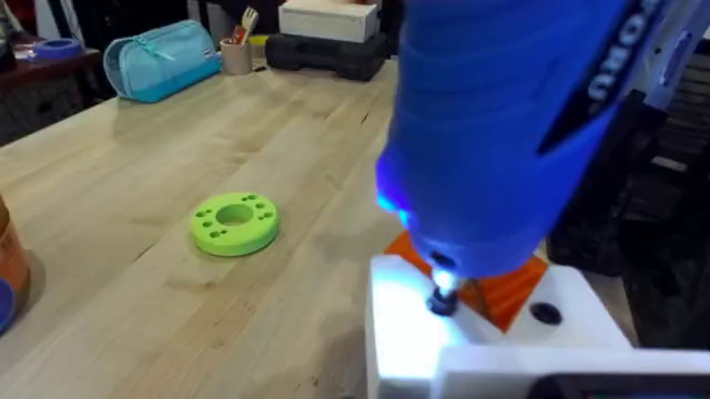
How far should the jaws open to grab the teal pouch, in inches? 4 inches
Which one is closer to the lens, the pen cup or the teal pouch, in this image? The teal pouch
